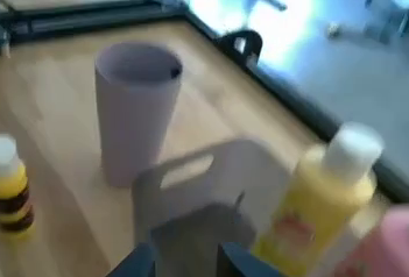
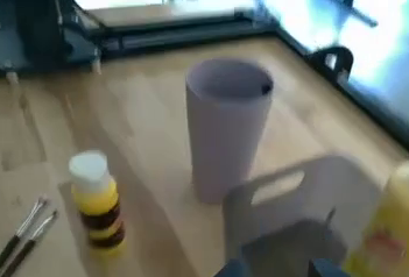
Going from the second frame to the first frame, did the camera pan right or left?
right
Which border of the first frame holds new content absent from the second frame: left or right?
right
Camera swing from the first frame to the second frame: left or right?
left
